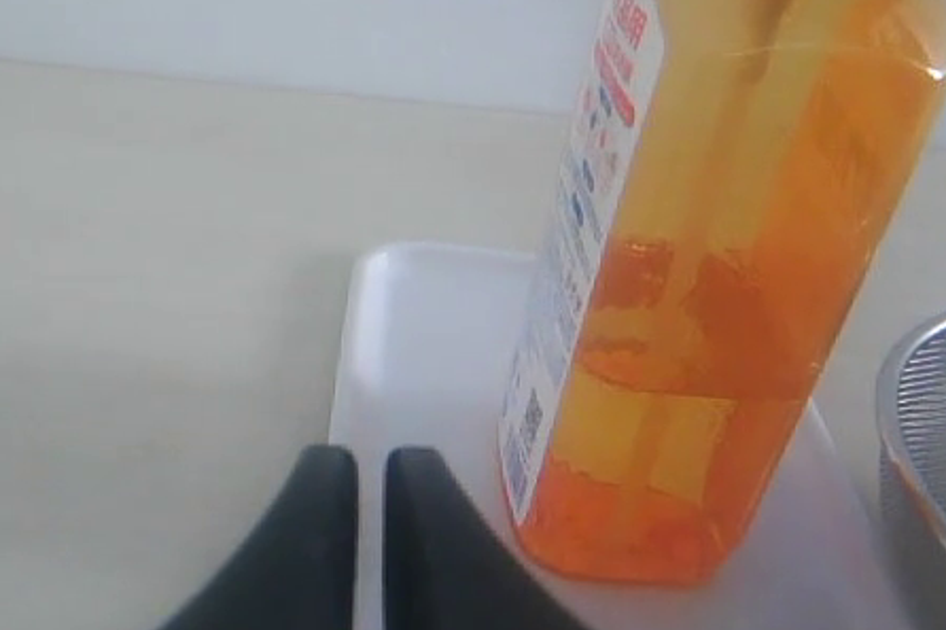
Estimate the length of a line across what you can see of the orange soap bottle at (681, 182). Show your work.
Physical size ≈ 8.0 cm
Endpoints: (566, 152), (882, 236)
Apparent size = √((882 - 566)² + (236 - 152)²) = 327 px
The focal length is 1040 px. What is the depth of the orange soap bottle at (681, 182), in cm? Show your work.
Depth = focal length × physical size / apparent size = 1040 × 8.0 / 327 = 25.4 cm
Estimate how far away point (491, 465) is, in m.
0.38
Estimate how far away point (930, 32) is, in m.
0.23
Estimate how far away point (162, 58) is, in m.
0.63
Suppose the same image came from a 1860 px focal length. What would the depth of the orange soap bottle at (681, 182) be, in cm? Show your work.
Depth = focal length × physical size / apparent size = 1860 × 8.0 / 327 = 45.5 cm
